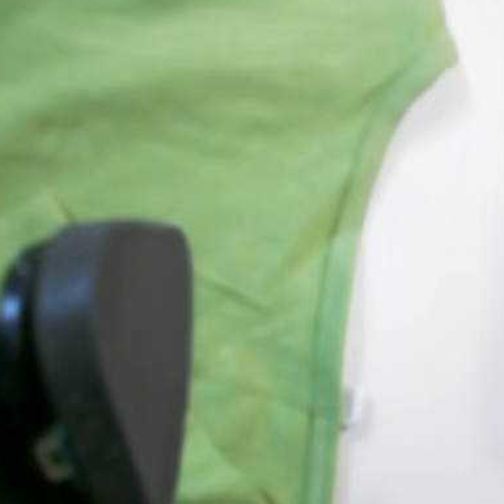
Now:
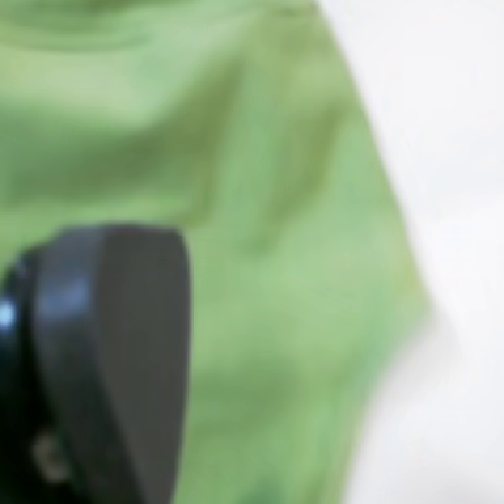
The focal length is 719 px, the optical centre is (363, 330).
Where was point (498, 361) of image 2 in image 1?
[501, 114]
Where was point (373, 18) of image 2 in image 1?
out of view
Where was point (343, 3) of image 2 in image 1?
out of view
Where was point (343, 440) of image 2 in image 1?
[371, 151]
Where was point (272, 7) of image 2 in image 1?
out of view
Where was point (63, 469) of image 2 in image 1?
on the gripper
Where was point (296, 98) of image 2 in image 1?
out of view
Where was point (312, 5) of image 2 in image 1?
out of view
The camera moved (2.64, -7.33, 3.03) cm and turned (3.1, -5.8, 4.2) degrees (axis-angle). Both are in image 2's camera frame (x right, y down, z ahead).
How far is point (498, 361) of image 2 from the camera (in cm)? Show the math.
Same point in image 1: (501, 114)
Lens distortion: small
With the camera's turn undone = (501, 114) rotated by (-3.1, 5.8, -4.2) degrees = (560, 139)
Shift in y = 139 − 361 = -222 px
Pixels from centre = 139 − 330 = -191 px
Depth = (focal length × move down − pixels from centre × move ahead) ÷ shift = (719 × (-7.33) − (-191) × 3.03) ÷ (-222) = (-5270.27 − (-578.73)) ÷ (-222) = -4691.54 ÷ (-222) = 21.1 cm
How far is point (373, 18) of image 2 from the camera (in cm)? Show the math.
Same point in image 1: out of view, so can't triangulate
Depth by eye ≈ 21.0 cm
